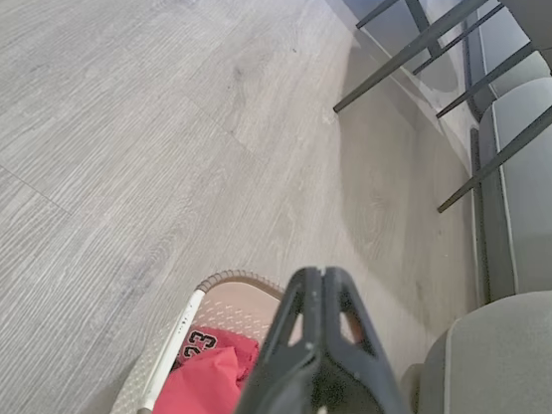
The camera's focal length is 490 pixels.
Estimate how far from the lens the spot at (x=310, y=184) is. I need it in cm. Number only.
91.1
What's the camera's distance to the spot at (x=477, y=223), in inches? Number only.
52.0
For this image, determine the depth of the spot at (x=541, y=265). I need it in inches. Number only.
40.3
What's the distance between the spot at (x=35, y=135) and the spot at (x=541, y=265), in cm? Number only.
99.7
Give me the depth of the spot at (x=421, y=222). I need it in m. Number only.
1.113
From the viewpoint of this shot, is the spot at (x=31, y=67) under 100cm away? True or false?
true
